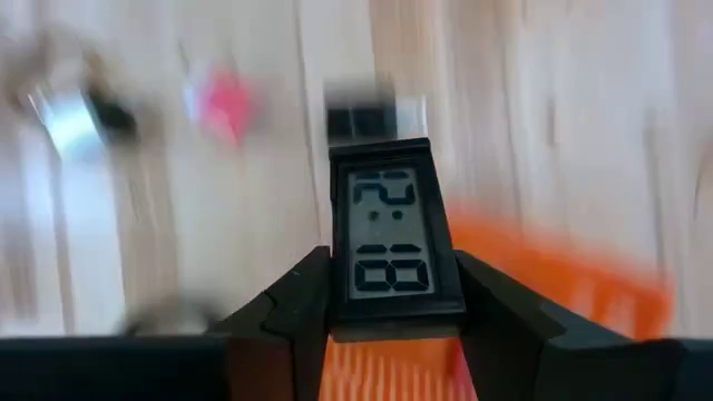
> I need the width of the grey display at pixel (389,251).
0.03m.
> Camera distance of the grey display at pixel (389,251)?
0.10m.
